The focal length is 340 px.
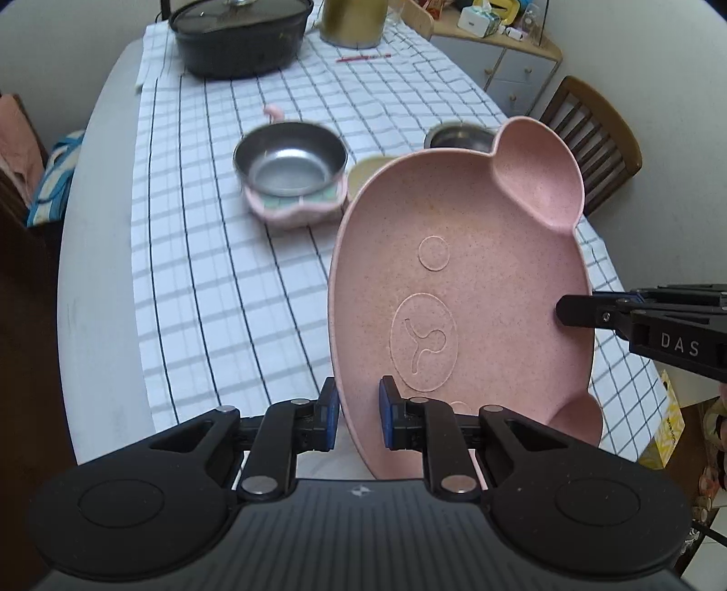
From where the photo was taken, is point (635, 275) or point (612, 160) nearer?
point (612, 160)

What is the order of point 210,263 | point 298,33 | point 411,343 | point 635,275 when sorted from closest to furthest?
point 411,343
point 210,263
point 298,33
point 635,275

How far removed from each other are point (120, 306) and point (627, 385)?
2.195 ft

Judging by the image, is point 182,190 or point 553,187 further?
point 182,190

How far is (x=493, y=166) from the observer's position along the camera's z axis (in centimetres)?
17.7

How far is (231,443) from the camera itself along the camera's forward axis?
0.269 feet

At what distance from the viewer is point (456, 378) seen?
18.1cm

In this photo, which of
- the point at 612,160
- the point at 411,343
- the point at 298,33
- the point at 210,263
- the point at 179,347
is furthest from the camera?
the point at 612,160

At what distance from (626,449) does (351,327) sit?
0.468 meters

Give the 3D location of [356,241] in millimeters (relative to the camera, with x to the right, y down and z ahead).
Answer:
(-2, -30, 161)

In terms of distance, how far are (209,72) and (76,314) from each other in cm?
45.2

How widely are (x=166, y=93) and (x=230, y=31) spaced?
0.540 ft

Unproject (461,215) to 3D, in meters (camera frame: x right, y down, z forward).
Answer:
(0.058, -0.049, 0.182)

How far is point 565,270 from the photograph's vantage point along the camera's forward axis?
184 millimetres

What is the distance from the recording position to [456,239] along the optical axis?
0.184 meters

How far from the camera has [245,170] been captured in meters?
0.339

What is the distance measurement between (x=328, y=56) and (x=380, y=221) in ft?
1.991

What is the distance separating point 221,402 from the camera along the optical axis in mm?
292

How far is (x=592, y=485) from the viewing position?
5.1cm

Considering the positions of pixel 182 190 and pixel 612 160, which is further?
pixel 612 160

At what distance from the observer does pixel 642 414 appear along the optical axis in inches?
14.20

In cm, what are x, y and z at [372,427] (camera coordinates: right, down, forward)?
(0.6, 5.7, 14.9)

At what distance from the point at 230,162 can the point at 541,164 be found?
377mm
